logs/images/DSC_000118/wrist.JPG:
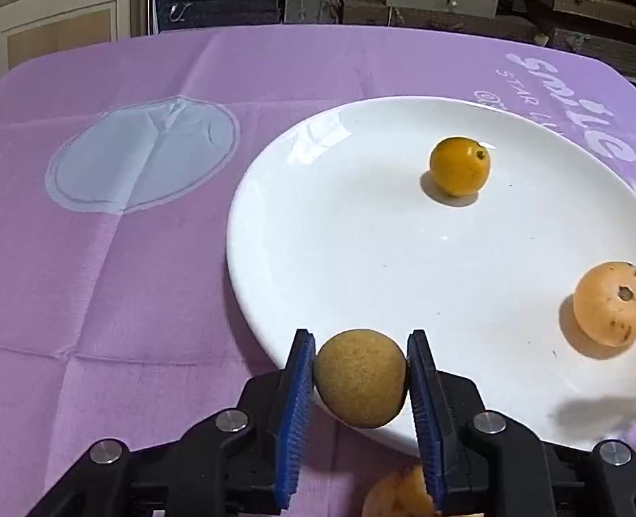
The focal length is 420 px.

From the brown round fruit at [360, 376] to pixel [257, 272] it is 0.094 meters.
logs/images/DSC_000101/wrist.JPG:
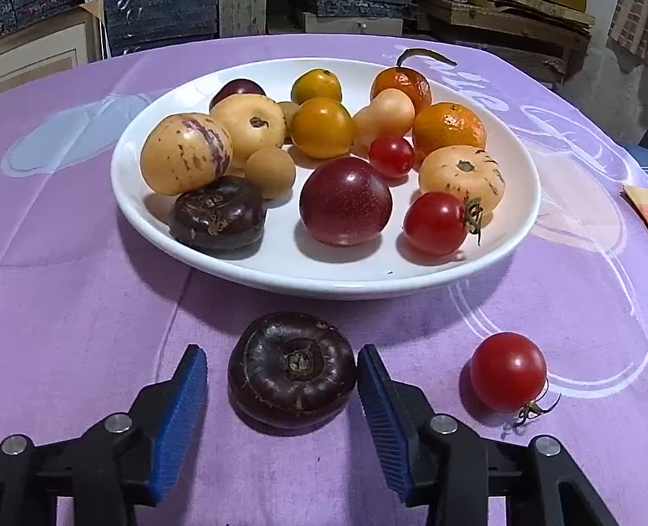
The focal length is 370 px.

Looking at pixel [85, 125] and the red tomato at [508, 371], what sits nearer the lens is the red tomato at [508, 371].
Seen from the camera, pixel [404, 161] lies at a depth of 0.204 meters.
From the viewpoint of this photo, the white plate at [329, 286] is 0.121 meters away.
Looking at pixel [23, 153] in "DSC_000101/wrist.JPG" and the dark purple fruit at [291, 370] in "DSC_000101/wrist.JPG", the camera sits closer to the dark purple fruit at [291, 370] in "DSC_000101/wrist.JPG".
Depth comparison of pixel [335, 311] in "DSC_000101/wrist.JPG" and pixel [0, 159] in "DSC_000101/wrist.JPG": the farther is pixel [0, 159] in "DSC_000101/wrist.JPG".
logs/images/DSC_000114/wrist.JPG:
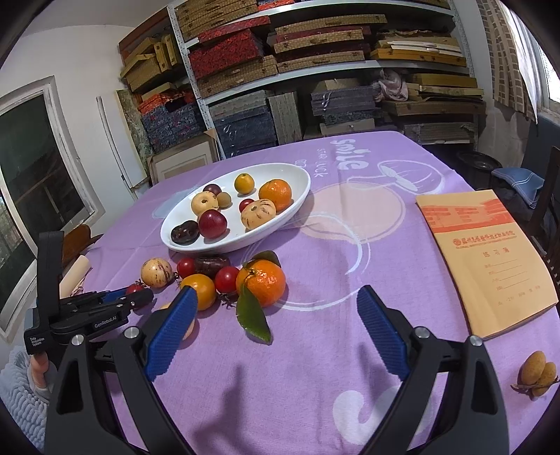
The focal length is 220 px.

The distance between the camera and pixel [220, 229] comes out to 0.288 meters.
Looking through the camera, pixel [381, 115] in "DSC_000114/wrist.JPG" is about 1.111 meters away.
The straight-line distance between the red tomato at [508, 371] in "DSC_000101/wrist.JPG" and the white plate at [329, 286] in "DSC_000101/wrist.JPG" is 0.073 meters.
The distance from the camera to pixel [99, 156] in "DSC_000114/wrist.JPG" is 1.067 meters.
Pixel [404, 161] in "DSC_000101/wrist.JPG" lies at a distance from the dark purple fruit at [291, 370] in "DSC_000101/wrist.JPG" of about 0.140 meters.
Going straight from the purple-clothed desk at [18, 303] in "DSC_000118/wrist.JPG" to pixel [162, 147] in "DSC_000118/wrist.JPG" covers 0.162 meters.
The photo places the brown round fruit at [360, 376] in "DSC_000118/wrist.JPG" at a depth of 0.105 meters.
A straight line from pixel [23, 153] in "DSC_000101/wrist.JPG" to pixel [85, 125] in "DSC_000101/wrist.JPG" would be 0.070 meters long.
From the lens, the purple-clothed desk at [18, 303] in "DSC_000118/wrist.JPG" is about 0.204 meters away.
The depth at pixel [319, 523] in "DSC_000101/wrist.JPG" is 0.100 meters.
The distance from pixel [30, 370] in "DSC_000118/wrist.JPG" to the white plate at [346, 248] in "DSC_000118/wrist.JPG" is 0.187 meters.
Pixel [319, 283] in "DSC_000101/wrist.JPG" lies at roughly 0.121 meters from the camera.
